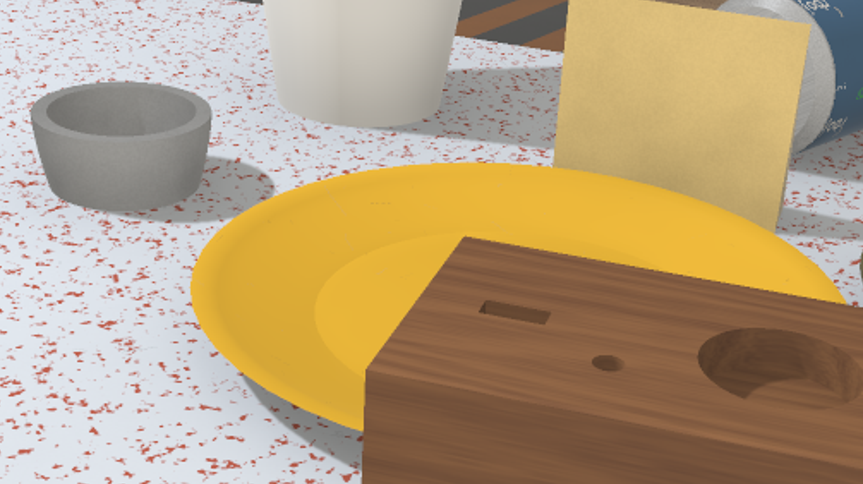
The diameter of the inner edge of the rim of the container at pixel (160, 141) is 4.1 centimetres.
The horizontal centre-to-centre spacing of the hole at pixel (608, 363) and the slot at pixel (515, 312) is 2.0 centimetres.
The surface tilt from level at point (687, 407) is 0 deg.
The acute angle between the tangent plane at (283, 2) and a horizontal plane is 81 deg.
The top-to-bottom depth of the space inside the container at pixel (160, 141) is 1.6 centimetres.
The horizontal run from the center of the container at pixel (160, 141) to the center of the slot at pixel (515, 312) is 21.6 centimetres.
